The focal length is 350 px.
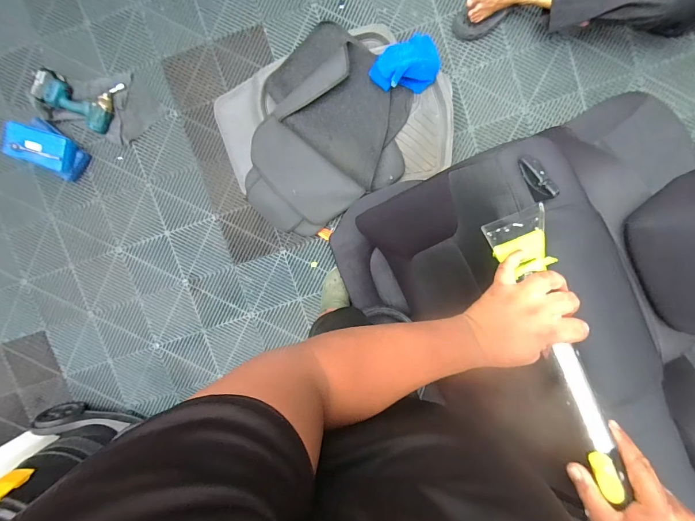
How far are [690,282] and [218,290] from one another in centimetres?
128.5

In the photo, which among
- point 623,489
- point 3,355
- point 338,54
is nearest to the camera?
point 623,489

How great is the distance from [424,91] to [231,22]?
0.744m

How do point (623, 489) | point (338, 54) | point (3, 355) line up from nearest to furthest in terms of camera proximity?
point (623, 489) < point (338, 54) < point (3, 355)

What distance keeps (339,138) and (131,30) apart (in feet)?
2.921

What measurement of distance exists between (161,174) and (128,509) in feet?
4.524

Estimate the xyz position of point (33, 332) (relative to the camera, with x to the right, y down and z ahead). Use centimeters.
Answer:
(-113.8, 26.0, 126.1)

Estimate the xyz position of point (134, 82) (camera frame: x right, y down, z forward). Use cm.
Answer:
(-77.1, -64.6, 126.1)

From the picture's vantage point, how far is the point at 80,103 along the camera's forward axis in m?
1.250

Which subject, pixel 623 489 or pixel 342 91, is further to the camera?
pixel 342 91

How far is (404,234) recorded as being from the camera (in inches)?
35.76

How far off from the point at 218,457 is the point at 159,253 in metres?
1.302

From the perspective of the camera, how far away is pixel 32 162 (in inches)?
49.02

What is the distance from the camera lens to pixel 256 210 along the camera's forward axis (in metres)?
1.298

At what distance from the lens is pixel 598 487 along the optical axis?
38.7cm

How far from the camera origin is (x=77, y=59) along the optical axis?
127.7cm

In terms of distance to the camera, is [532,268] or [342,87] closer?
[532,268]

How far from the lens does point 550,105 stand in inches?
48.77

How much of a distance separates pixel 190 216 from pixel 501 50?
1.278 meters

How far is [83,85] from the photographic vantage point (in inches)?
49.45

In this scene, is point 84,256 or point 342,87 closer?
point 342,87

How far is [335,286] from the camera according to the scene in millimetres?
1275

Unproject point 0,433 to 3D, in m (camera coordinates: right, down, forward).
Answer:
(-1.351, 0.672, 1.352)
